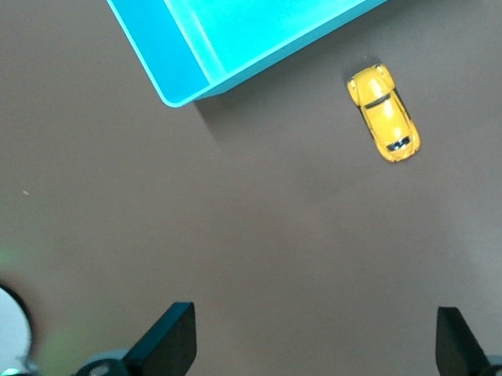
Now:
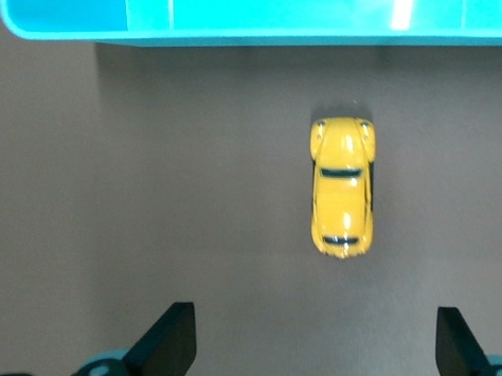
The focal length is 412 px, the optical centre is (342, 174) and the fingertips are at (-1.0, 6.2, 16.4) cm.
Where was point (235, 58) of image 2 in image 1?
[279, 70]
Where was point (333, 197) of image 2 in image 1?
[380, 119]
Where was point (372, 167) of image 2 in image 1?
[396, 91]
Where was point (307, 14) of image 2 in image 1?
[308, 19]
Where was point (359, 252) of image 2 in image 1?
[415, 148]
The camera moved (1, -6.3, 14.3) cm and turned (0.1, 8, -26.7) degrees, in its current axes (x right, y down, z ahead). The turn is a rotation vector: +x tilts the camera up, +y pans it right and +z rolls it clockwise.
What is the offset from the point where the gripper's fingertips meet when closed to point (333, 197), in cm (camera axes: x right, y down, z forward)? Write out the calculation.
Same point in image 1: (380, 119)
Lens distortion: small
Without the rotation = (380, 119) rotated by (-0.1, -8, 26.7) degrees = (345, 130)
Parallax in y = 130 − 197 = -67 px
Pixels from centre = 130 − 174 = -44 px
Depth = (focal length × move down − pixels from centre × move ahead) / parallax = (412 × (-6.3) − (-44) × 14.3) / (-67) = (-2595.6 − (-629.2)) / (-67) = -1966.4 / (-67) = 29.3 cm
Right of the camera = (x − centre x) × depth / focal length = (333 − 342) × 29.3 / 412 = -0.6 cm
Down from the camera = (y − centre y) × depth / focal length = (197 − 174) × 29.3 / 412 = 1.6 cm
Offset = (right, down, depth) − fingertips = (-0.6, 1.6, 29.3) − (-1.0, 6.2, 16.4) = (0.4, -4.6, 12.9) cm
If I closed now, would that point be between the fingertips? no
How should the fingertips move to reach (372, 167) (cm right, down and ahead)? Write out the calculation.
Same point in image 1: (396, 91)
Lens distortion: small
Without the rotation = (396, 91) rotated by (-0.1, -8, 26.7) degrees = (371, 112)
Parallax in y = 112 − 167 = -55 px
Pixels from centre = 112 − 174 = -62 px
Depth = (focal length × move down − pixels from centre × move ahead) / parallax = (412 × (-6.3) − (-62) × 14.3) / (-55) = (-2595.6 − (-886.6)) / (-55) = -1709 / (-55) = 31.1 cm
Right of the camera = (x − centre x) × depth / focal length = (372 − 342) × 31.1 / 412 = 2.3 cm
Down from the camera = (y − centre y) × depth / focal length = (167 − 174) × 31.1 / 412 = -0.5 cm
Offset = (right, down, depth) − fingertips = (2.3, -0.5, 31.1) − (-1.0, 6.2, 16.4) = (3.3, -6.7, 14.7) cm
If I closed now, would that point be between the fingertips? no
